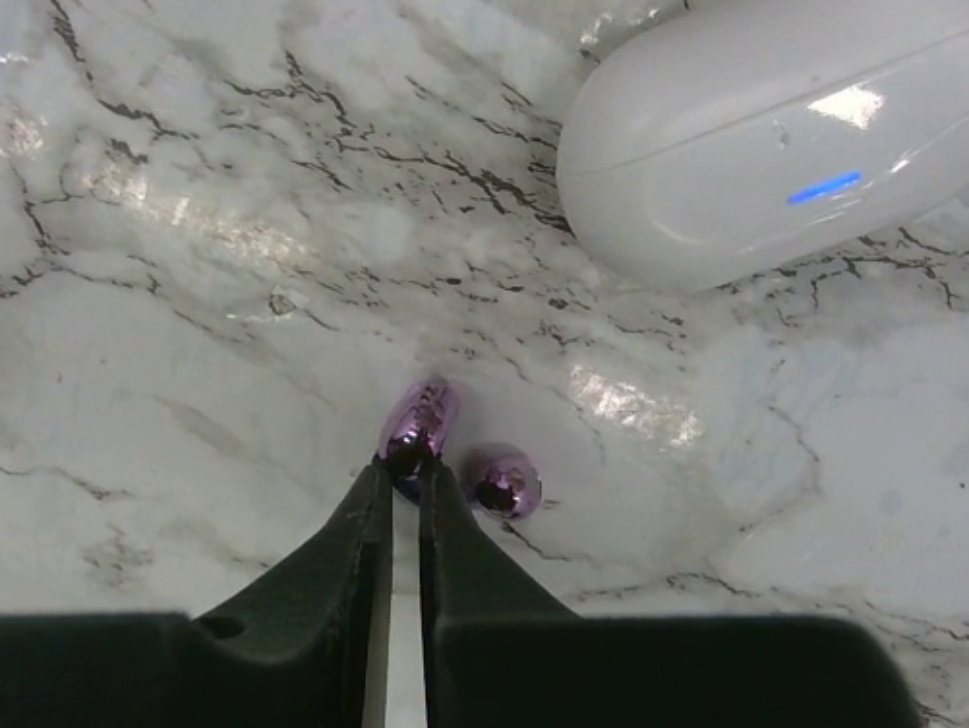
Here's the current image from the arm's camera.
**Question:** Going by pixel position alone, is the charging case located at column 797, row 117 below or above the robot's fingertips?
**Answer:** Above.

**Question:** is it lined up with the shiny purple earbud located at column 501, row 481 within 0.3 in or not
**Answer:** No.

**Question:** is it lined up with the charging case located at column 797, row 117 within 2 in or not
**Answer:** No.

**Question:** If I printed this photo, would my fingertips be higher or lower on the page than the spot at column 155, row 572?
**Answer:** Higher.

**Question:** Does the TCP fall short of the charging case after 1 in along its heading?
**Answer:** No.

